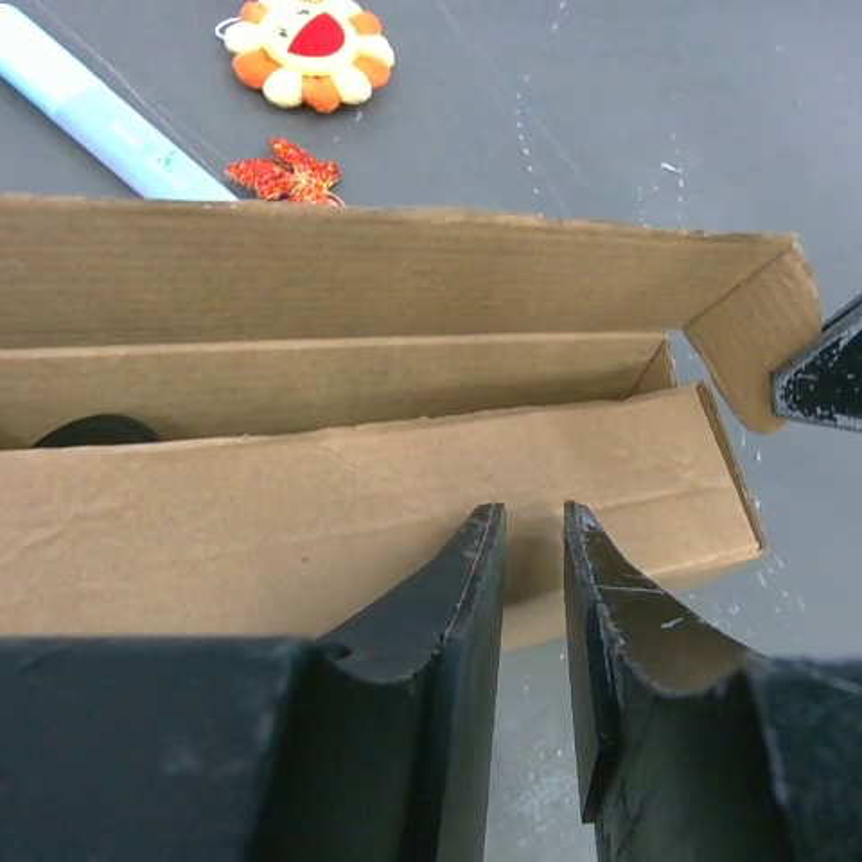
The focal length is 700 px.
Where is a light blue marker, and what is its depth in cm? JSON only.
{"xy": [0, 35], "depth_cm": 24.7}
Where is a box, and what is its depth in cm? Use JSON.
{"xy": [356, 376], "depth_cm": 14.9}
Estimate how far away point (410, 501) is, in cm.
14.6
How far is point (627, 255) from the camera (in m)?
0.144
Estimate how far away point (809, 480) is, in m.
0.310
